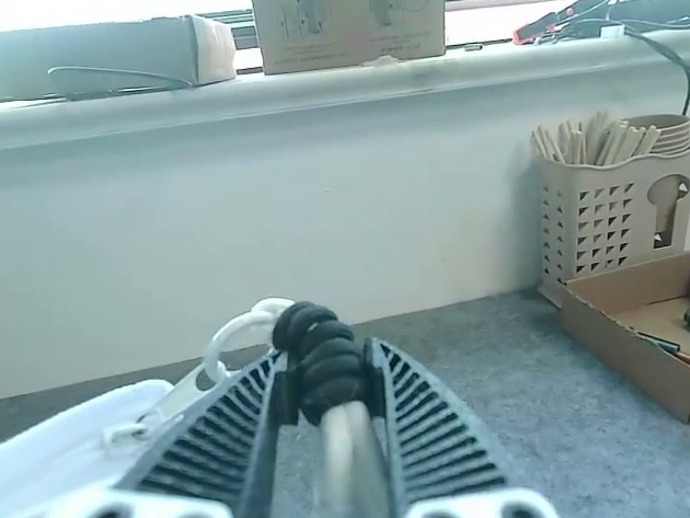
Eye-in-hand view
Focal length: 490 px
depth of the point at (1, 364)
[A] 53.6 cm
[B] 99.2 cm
[A] 53.6 cm
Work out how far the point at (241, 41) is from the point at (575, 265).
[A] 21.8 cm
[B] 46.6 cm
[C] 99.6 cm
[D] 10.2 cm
[B] 46.6 cm
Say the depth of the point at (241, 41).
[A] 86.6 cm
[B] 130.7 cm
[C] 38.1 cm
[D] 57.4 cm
[D] 57.4 cm
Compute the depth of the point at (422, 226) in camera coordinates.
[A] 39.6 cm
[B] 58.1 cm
[B] 58.1 cm
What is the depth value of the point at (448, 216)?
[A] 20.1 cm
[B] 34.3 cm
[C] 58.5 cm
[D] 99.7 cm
[C] 58.5 cm
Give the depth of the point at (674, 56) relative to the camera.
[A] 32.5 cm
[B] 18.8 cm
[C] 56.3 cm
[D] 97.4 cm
[C] 56.3 cm
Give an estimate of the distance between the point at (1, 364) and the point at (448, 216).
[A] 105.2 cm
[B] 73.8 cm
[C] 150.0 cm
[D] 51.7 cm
[D] 51.7 cm
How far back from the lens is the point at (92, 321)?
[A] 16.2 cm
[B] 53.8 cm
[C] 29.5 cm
[B] 53.8 cm
